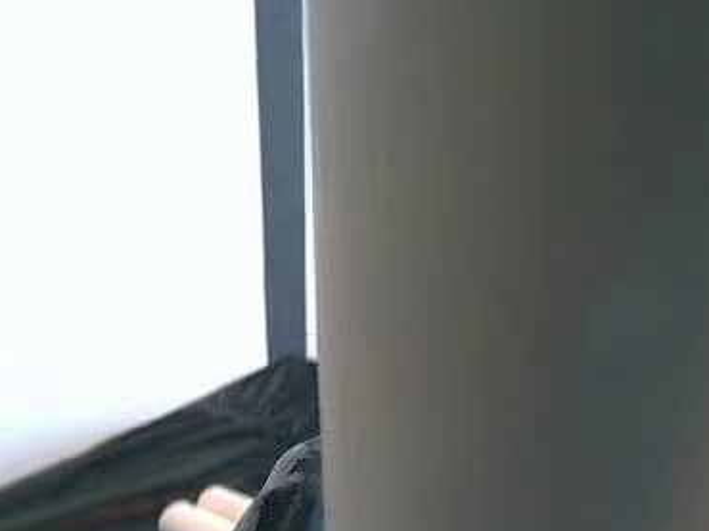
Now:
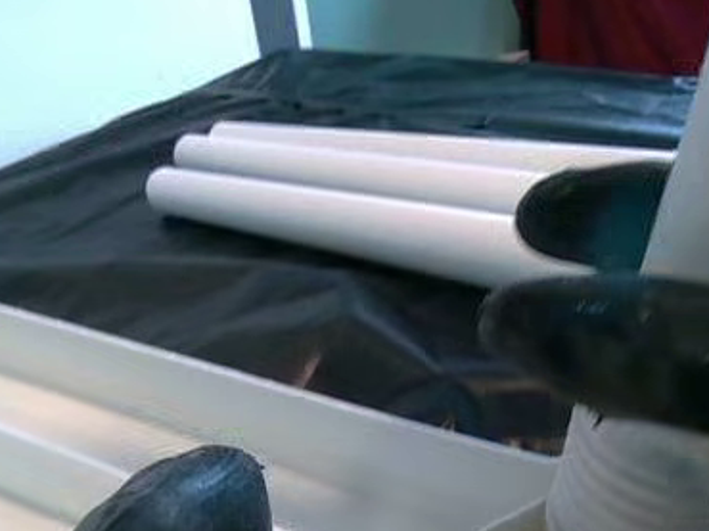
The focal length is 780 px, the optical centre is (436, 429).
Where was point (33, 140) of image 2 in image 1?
[27, 445]
